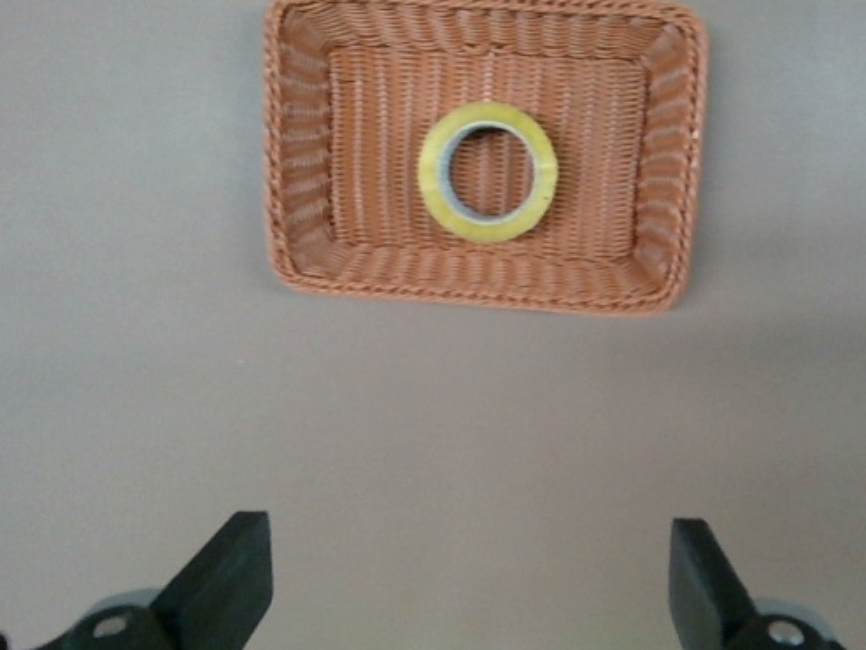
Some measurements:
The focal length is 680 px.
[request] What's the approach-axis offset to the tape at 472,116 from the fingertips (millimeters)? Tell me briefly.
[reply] About 413 mm.
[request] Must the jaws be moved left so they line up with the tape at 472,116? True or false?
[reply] true
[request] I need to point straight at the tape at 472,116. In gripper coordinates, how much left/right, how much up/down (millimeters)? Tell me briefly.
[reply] Shift 26 mm left and 177 mm up.
